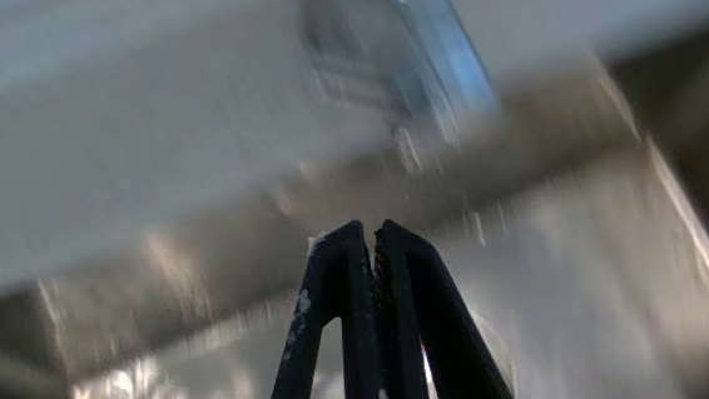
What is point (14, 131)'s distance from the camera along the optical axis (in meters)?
0.410

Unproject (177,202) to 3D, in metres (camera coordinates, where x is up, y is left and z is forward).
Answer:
(-0.002, 0.090, 0.412)

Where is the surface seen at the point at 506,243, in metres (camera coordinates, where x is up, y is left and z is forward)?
(-0.035, -0.116, 0.640)

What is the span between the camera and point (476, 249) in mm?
634

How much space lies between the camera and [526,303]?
0.627 m

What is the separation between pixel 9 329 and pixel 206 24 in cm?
19.4

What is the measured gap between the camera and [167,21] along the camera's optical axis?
420 millimetres

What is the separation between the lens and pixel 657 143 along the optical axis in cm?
63.0

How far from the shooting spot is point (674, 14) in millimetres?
472

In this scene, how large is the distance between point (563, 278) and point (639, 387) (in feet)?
0.320

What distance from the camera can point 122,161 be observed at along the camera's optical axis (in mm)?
413

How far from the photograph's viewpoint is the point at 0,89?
1.354 feet

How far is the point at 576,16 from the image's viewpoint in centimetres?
46.2

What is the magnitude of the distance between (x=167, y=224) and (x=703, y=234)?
0.411 m

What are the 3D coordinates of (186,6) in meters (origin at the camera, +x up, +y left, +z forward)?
(0.095, 0.085, 0.416)

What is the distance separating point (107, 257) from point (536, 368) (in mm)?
346

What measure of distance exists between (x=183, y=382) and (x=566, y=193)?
0.328 meters

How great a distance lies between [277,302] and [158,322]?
101mm
